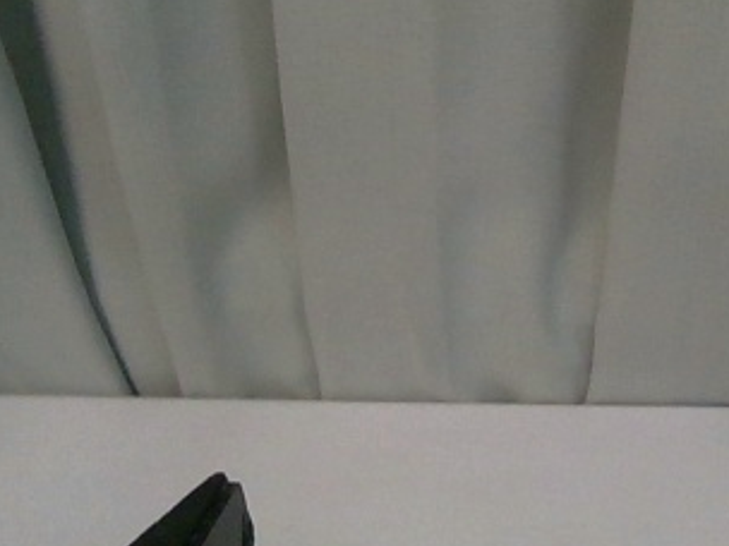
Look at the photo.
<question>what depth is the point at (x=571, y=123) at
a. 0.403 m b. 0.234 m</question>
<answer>a</answer>
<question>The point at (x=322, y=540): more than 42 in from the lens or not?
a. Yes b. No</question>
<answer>b</answer>
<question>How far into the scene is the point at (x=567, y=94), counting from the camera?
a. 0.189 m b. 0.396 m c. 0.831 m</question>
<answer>b</answer>
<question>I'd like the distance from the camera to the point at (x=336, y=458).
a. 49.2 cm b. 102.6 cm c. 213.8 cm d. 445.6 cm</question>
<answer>a</answer>
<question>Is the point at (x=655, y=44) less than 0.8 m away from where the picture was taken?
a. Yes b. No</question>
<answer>a</answer>
